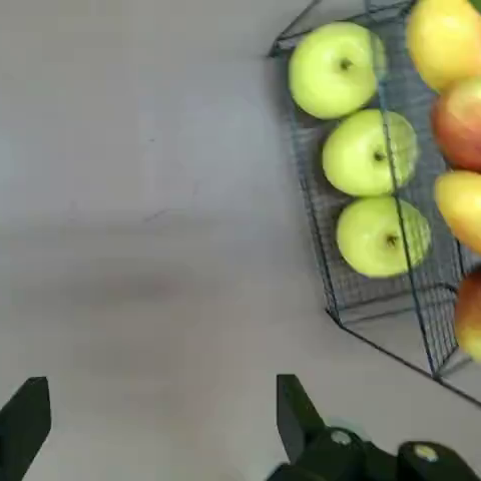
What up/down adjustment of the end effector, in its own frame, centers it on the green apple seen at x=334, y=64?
0.224 meters up

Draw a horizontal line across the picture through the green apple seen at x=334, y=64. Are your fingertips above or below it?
below

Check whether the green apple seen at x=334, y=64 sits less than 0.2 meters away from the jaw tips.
no

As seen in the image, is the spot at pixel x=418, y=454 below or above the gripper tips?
below

